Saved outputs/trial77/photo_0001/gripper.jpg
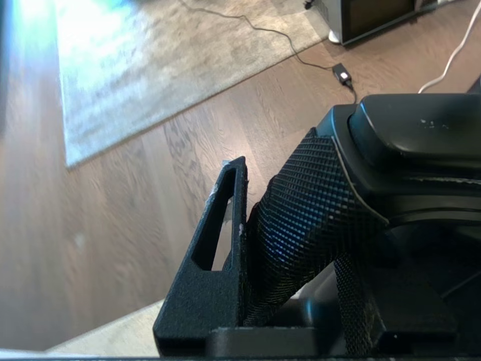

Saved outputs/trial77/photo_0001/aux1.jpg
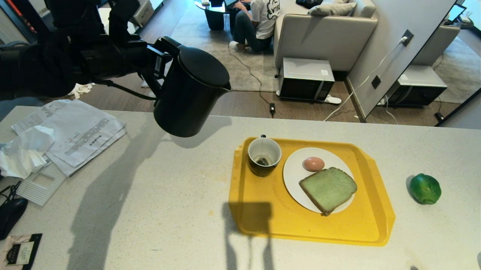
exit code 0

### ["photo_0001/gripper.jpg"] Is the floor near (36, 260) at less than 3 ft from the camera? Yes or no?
No.

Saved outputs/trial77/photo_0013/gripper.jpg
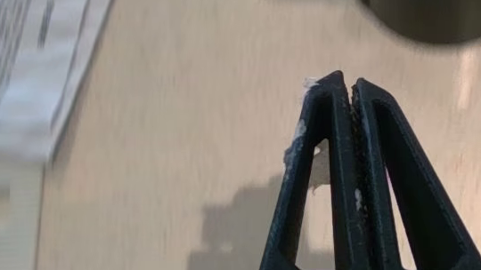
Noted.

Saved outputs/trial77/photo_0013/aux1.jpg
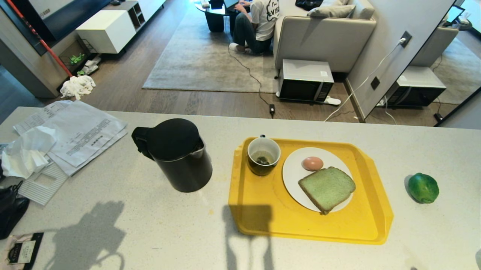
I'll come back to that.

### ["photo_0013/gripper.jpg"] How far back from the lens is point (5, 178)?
1.7 ft.

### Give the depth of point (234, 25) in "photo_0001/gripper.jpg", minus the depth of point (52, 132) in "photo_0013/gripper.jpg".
4.2 ft.

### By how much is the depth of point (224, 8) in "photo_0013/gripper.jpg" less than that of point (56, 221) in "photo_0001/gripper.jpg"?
3.9 ft.

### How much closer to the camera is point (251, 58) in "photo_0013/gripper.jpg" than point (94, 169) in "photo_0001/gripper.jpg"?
4.1 ft.

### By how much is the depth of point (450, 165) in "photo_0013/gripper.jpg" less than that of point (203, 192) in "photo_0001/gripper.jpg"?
3.4 ft.

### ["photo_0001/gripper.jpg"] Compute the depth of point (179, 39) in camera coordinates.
6.3 ft.

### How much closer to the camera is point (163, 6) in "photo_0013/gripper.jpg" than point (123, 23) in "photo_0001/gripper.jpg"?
5.3 ft.

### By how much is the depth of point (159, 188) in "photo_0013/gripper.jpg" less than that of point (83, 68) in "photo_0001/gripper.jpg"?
5.4 ft.

